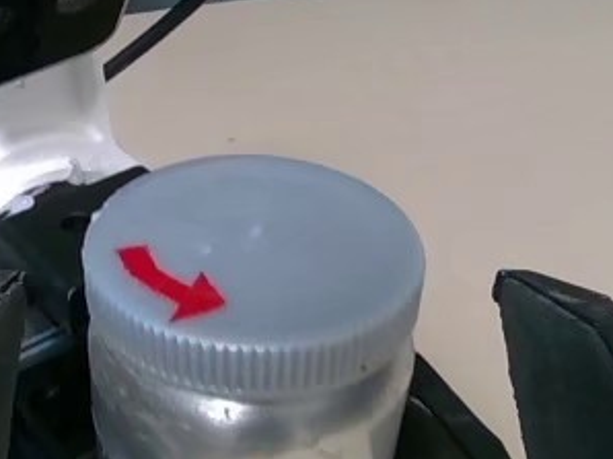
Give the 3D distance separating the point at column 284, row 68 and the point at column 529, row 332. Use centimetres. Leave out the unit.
46.6
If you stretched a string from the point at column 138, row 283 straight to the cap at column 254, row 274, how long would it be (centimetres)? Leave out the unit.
1.6
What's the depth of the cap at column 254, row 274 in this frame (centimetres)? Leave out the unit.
11.2
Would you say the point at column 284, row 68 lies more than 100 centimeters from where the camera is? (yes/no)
No
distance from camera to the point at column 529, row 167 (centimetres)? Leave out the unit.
45.4
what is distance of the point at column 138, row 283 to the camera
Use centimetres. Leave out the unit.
10.8
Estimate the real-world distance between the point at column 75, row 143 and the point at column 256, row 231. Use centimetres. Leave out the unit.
8.2
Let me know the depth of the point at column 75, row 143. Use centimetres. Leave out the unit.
18.5
